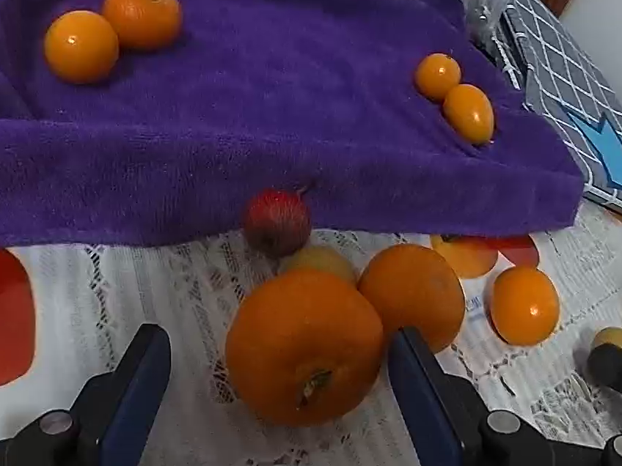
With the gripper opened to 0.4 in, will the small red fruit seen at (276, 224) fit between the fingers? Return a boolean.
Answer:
False
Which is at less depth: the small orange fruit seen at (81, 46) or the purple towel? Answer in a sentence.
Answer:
Of the small orange fruit seen at (81, 46) and the purple towel, nearest the camera position is the small orange fruit.
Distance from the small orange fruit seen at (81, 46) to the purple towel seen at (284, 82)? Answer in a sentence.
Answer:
Going straight from the purple towel seen at (284, 82) to the small orange fruit seen at (81, 46) covers 4.4 in.
